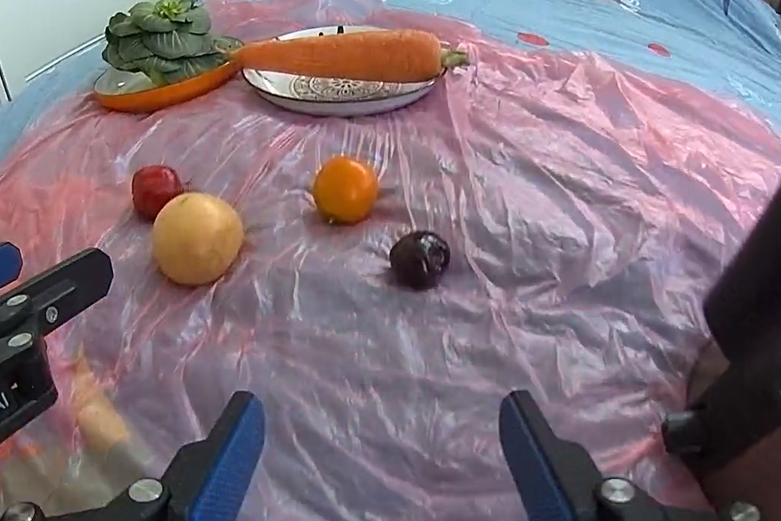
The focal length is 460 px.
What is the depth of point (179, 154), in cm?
31.0
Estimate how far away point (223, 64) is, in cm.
42.9
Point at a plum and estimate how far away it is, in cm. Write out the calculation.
Pixel: (420, 260)
Opposite edges: (402, 285), (435, 231)
Apparent size = √((435 − 402)² + (285 − 231)²) = 63 px
Actual size ≈ 3.2 cm
Depth = focal length × actual size / apparent size = 460 × 3.2 / 63 = 23.4 cm
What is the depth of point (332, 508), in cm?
15.8
